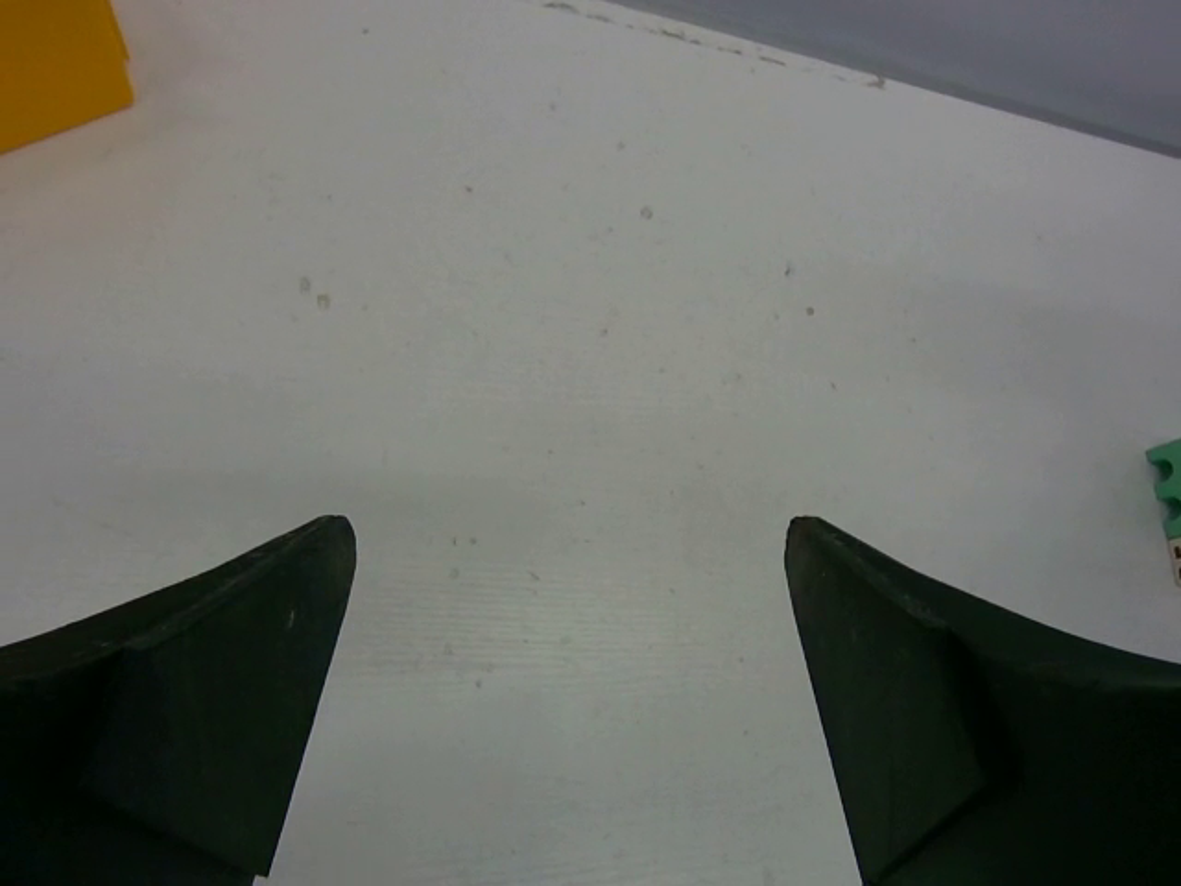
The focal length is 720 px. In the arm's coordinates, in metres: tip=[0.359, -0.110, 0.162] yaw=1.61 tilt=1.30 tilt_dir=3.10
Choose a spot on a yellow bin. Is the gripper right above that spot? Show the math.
Yellow bin: pixel (56, 74)
Spot straight below the gripper: (462, 677)
Gap right in the picture ≈ -0.194 m
Gap up in the picture ≈ 0.228 m
Picture right, in the arm's axes = (cos(yaw), sin(yaw)) = (cos(1.61), sin(1.61)) = (-0.039, 0.999)
Picture up, in the arm's axes = (-sin(yaw), cos(yaw)) = (-0.999, -0.039)
Move = gap right * picture right + gap up * picture up = -0.194 * (-0.039, 0.999) + 0.228 * (-0.999, -0.039) = (-0.220, -0.203) m
Target = tip + move = (0.359, -0.110) + (-0.220, -0.203) = (0.139, -0.313) m
Length of the move = sqrt((-0.220)^2 + (-0.203)^2) = 0.299 m
Lined up (within 0.02 m)? 0.299 >= 0.02, so no
